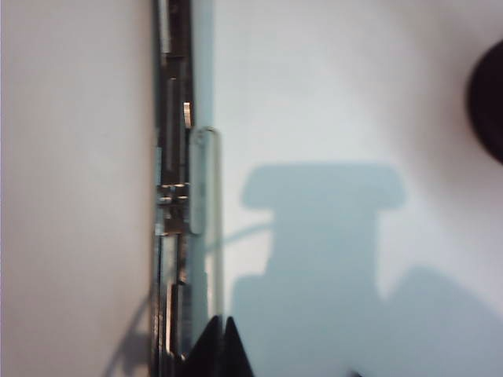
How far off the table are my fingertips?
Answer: 95 mm.
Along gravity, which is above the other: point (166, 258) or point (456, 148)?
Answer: Point (166, 258).
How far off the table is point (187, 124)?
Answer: 28 mm.
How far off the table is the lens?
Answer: 194 mm.
